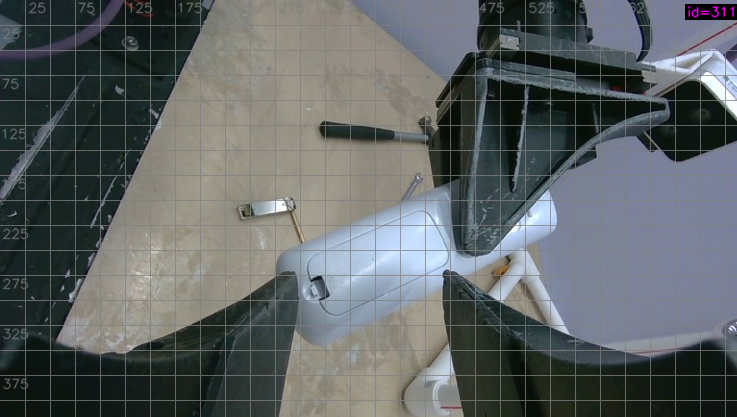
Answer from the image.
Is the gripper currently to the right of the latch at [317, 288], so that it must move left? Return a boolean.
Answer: True
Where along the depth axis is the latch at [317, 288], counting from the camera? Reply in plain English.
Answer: Close to 15.5 cm.
